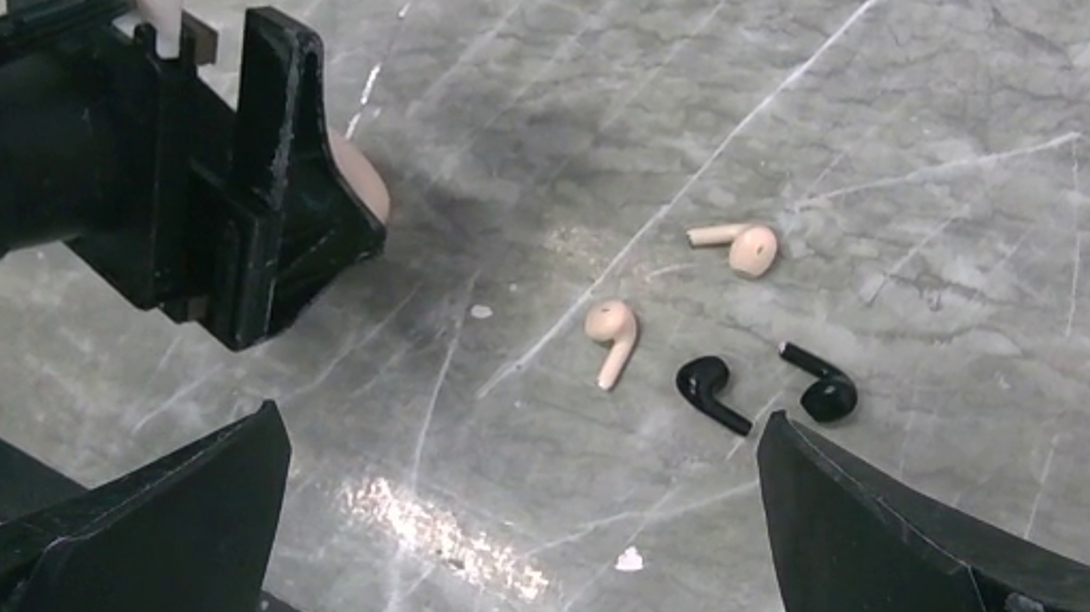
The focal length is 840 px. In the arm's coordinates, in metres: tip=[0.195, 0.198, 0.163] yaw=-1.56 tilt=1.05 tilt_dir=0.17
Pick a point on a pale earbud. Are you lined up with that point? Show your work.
Pale earbud: at (611, 325)
Where the gripper would land, going straight down: (658, 451)
Gap right in the picture ≈ -0.015 m
Gap up in the picture ≈ 0.043 m
Picture right, in the arm's axes = (cos(yaw), sin(yaw)) = (cos(-1.56), sin(-1.56)) = (0.011, -1.000)
Picture up, in the arm's axes = (-sin(yaw), cos(yaw)) = (1.000, 0.011)
Move = gap right × picture right + gap up × picture up = -0.015 × (0.011, -1.000) + 0.043 × (1.000, 0.011) = (0.043, 0.015) m
Goal = tip + move = (0.195, 0.198) + (0.043, 0.015) = (0.238, 0.213) m
Distance to move = √(0.043² + 0.015²) = 0.046 m
Lined up (within 0.02 m)? 0.046 ≥ 0.02, so no
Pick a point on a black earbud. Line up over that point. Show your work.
Black earbud: at (828, 399)
Where the gripper would land, going straight down: (658, 451)
Gap right in the picture ≈ 0.058 m
Gap up in the picture ≈ 0.016 m
Picture right, in the arm's axes = (cos(yaw), sin(yaw)) = (cos(-1.56), sin(-1.56)) = (0.011, -1.000)
Picture up, in the arm's axes = (-sin(yaw), cos(yaw)) = (1.000, 0.011)
Move = gap right × picture right + gap up × picture up = 0.058 × (0.011, -1.000) + 0.016 × (1.000, 0.011) = (0.017, -0.058) m
Goal = tip + move = (0.195, 0.198) + (0.017, -0.058) = (0.212, 0.140) m
Distance to move = √(0.017² + (-0.058)²) = 0.060 m
Lined up before moving (within 0.02 m)? 0.060 ≥ 0.02, so no
